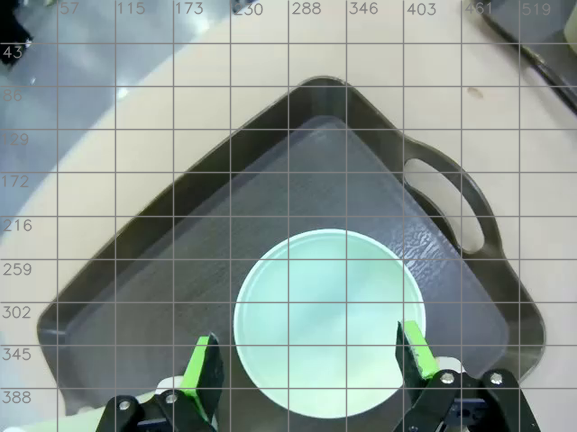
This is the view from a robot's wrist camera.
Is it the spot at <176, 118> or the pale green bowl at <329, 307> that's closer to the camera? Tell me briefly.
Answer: the pale green bowl at <329, 307>
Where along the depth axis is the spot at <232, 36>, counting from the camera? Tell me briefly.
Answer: Approximately 30 centimeters.
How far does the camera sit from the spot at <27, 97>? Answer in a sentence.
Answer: I'd estimate 163 centimeters.
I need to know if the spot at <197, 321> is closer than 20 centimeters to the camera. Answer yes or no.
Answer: no
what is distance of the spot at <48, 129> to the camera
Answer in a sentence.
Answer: I'd say 151 centimeters.
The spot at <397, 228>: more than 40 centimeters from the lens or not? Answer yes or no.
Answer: no
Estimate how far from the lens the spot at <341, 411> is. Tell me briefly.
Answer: 17 centimeters, roughly.
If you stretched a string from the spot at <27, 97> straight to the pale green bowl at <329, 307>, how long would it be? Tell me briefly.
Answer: Estimated: 250 centimeters.
